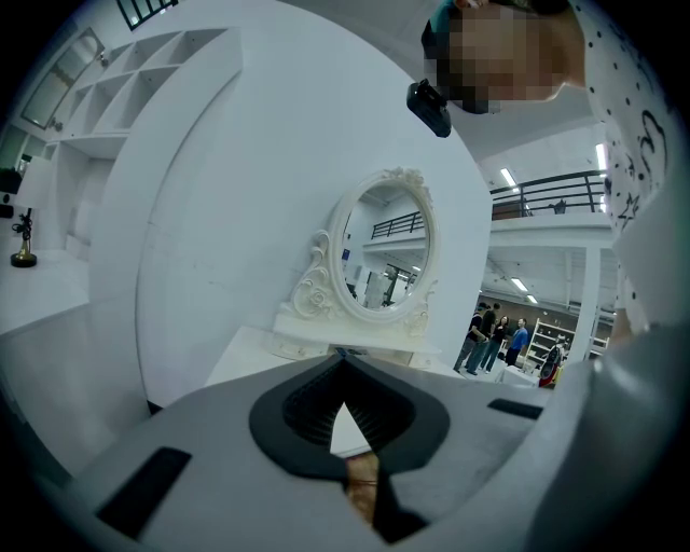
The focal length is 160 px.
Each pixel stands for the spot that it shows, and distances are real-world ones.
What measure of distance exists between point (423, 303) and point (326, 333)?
0.502m

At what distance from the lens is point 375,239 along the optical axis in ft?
2.244

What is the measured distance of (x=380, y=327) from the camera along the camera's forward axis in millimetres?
676

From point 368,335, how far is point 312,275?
13.11 inches

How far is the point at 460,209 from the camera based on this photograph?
82.6cm

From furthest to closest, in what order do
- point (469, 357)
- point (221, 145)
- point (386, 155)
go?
point (469, 357) → point (386, 155) → point (221, 145)

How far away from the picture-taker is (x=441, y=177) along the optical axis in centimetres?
75.4

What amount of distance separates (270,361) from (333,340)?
0.660ft

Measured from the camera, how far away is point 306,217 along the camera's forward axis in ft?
1.897

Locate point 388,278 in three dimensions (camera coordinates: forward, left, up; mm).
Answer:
(722, -203, -11)

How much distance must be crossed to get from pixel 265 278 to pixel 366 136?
751 millimetres

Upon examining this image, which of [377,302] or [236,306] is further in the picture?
[377,302]

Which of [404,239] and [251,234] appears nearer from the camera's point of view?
[251,234]

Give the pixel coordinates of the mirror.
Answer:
(383, 258)

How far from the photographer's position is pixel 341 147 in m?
0.579

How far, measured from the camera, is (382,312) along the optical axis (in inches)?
26.78

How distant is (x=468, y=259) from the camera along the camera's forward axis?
88.7cm

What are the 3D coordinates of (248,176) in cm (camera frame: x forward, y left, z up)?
(49.6, 35.1, 36.9)
